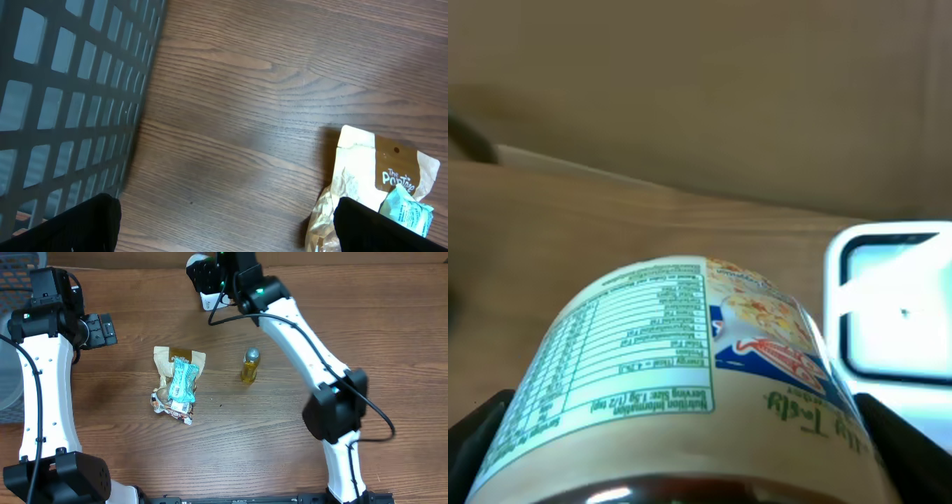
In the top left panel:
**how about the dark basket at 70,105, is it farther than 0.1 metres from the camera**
yes

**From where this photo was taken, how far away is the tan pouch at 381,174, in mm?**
253 millimetres

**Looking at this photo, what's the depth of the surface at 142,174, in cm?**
32.5 centimetres

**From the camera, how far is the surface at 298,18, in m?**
0.306 metres

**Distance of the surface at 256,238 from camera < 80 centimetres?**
yes

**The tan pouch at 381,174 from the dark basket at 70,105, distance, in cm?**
30.7 centimetres

